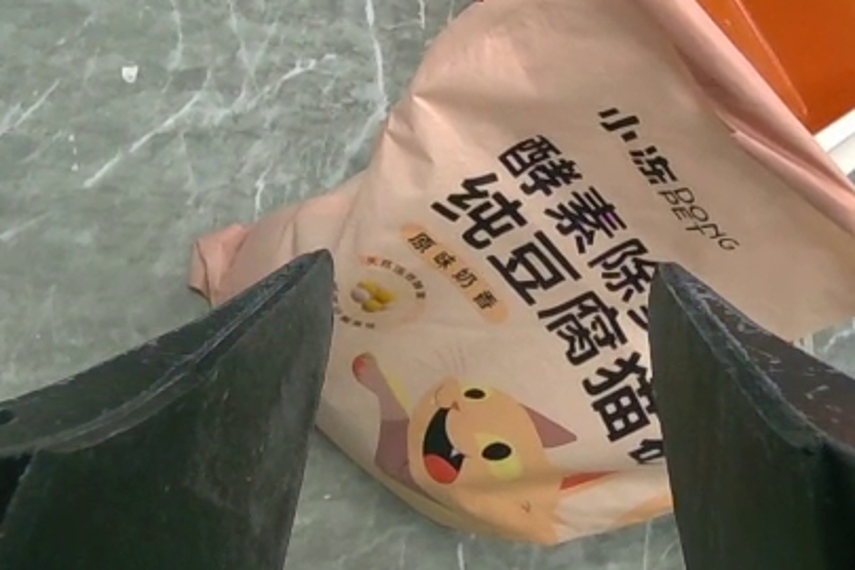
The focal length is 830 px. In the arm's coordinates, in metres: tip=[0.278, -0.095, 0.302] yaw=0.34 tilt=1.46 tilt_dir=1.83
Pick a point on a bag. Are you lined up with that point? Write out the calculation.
Bag: pixel (583, 138)
Where the gripper would land if lowered vertically: (130, 502)
Offset right in the image ≈ 0.069 m
Offset up in the image ≈ 0.089 m
Image right, in the arm's axes = (cos(yaw), sin(yaw)) = (cos(0.34), sin(0.34)) = (0.943, 0.333)
Image up, in the arm's axes = (-sin(yaw), cos(yaw)) = (-0.333, 0.943)
Move = offset right × image right + offset up × image up = 0.069 × (0.943, 0.333) + 0.089 × (-0.333, 0.943) = (0.035, 0.107) m
Goal = tip + move = (0.278, -0.095) + (0.035, 0.107) = (0.313, 0.012) m
Length of the move = √(0.035² + 0.107²) = 0.113 m
Lined up (within 0.02 m)? 0.113 ≥ 0.02, so no
